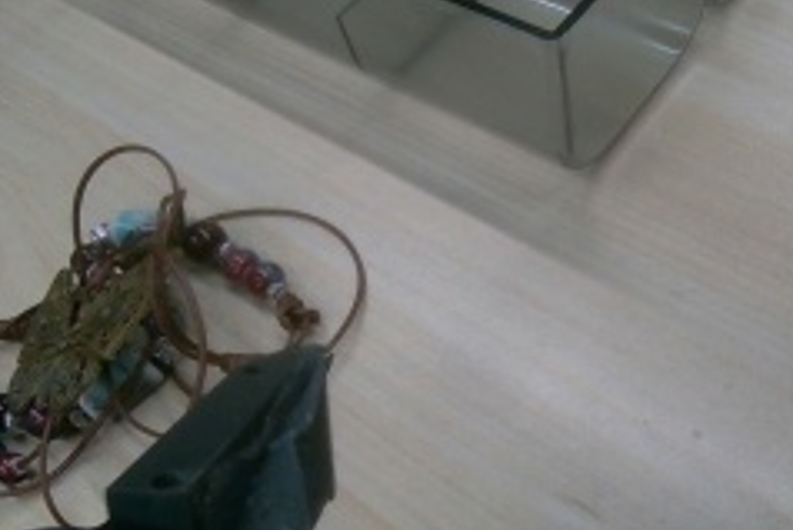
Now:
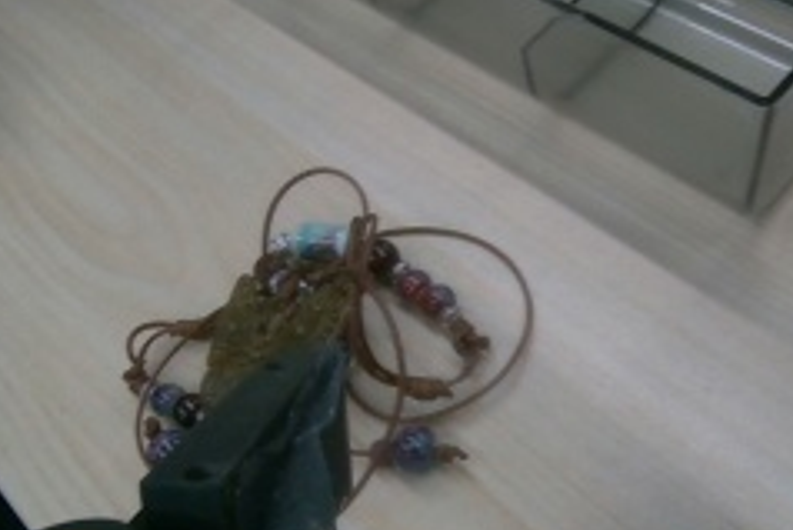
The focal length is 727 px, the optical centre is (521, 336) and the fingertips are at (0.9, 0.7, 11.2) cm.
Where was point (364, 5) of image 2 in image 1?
out of view
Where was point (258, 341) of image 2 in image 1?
[67, 331]
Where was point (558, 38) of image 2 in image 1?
[375, 5]
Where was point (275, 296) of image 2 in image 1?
[88, 284]
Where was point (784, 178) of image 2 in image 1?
[612, 130]
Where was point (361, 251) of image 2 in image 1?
[164, 226]
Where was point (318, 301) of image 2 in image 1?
[125, 283]
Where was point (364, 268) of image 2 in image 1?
[165, 243]
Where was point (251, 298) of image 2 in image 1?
[64, 290]
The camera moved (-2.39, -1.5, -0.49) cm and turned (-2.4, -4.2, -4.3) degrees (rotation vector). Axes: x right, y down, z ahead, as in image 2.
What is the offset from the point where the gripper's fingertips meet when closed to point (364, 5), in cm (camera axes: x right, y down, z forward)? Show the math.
In image 1: out of view, so can't triangulate
Depth by eye ≈ 22.1 cm
Right of the camera = (x - centre x) × depth / focal length = (364 - 521) × 22.1 / 727 = -4.8 cm
Down from the camera = (y - centre y) × depth / focal length = (5 - 336) × 22.1 / 727 = -10.1 cm
From the fingertips = (right, down, depth) - fingertips = (-4.8, -10.1, 22.1) - (0.9, 0.7, 11.2) = (-5.7, -10.8, 10.9) cm
Is that point where the fingertips would close? no
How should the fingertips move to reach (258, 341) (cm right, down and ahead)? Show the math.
In image 1: (67, 331)
Lens distortion: small
Corrected for the turn = (67, 331) rotated by (2.4, 4.2, 4.3) degrees = (140, 271)
Shift in x = 140 - 258 = -118 px
Pixels from centre = 140 - 521 = -381 px
Depth = (focal length × move right - pixels from centre × move ahead) / shift = (727 × (-2.39) - (-381) × (-0.49)) / (-118) = (-1737.53 - 186.69) / (-118) = -1924.22 / (-118) = 16.3 cm
Right of the camera = (x - centre x) × depth / focal length = (258 - 521) × 16.3 / 727 = -5.9 cm
Down from the camera = (y - centre y) × depth / focal length = (341 - 336) × 16.3 / 727 = 0.1 cm
From the fingertips = (right, down, depth) - fingertips = (-5.9, 0.1, 16.3) - (0.9, 0.7, 11.2) = (-6.8, -0.6, 5.1) cm
Is that point where the fingertips would close? no
